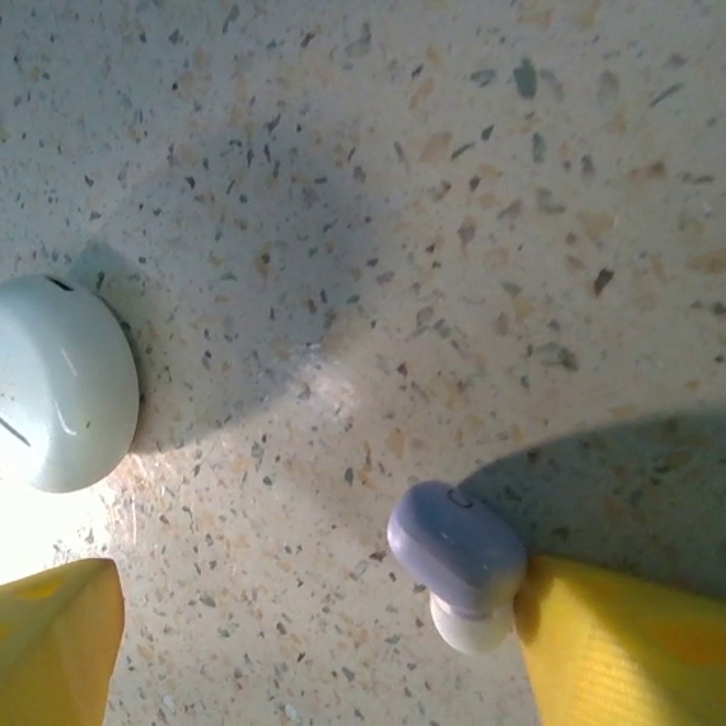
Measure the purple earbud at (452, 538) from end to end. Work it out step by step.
Physical size ≈ 2.9 cm
Endpoints: (420, 483), (509, 634)
Apparent size = √((509 - 420)² + (634 - 483)²) = 175 px
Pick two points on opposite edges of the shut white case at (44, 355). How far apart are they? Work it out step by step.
Physical size ≈ 4.8 cm
Endpoints: (24, 276), (78, 490)
Apparent size = √((78 - 24)² + (490 - 276)²) = 221 px
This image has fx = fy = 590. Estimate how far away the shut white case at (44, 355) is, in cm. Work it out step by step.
Distance = focal length · physical size / apparent size = 590 · 4.8 / 221 = 12.8 cm
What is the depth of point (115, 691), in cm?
16.2
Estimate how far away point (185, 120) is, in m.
0.114
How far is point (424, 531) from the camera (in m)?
0.087
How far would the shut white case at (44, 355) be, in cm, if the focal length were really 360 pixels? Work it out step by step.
Distance = focal length · physical size / apparent size = 360 · 4.8 / 221 = 7.8 cm
